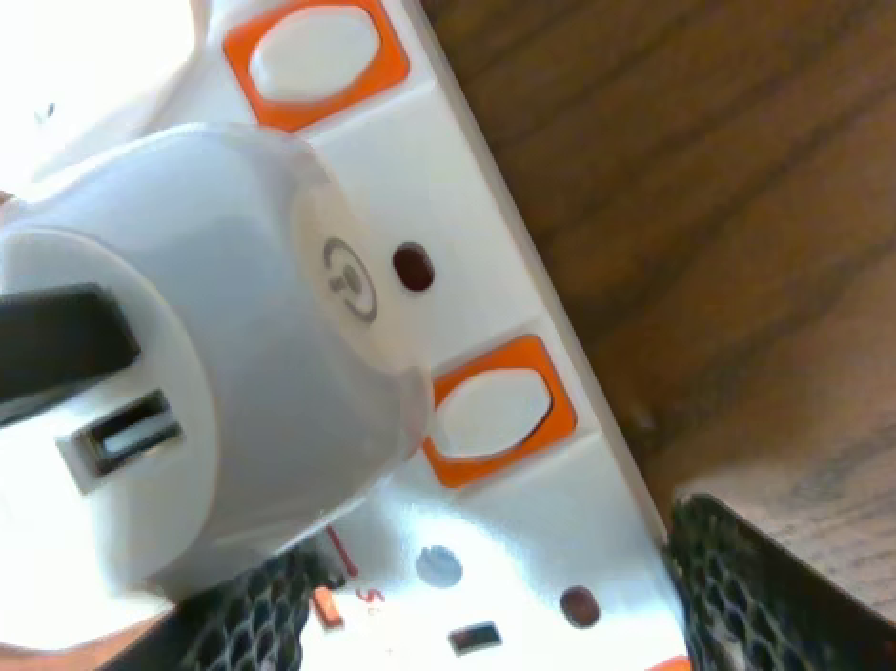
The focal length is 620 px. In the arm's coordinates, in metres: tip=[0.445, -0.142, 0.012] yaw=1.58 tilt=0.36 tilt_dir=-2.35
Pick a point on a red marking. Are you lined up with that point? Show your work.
Red marking: at (349, 565)
Spot straight below the gripper: (454, 566)
Offset right in the picture ≈ -0.015 m
Offset up in the picture ≈ 0.000 m
Picture right, in the arm's axes = (cos(yaw), sin(yaw)) = (cos(1.58), sin(1.58)) = (-0.009, 1.000)
Picture up, in the arm's axes = (-sin(yaw), cos(yaw)) = (-1.000, -0.009)
Move = offset right · picture right + offset up · picture up = -0.015 · (-0.009, 1.000) + 0.000 · (-1.000, -0.009) = (0.000, -0.015) m
New position = tip + move = (0.445, -0.142) + (0.000, -0.015) = (0.445, -0.157) m
Distance to move = √(0.000² + (-0.015)²) = 0.015 m
Lined up (within 0.02 m)? 0.015 < 0.02, so yes
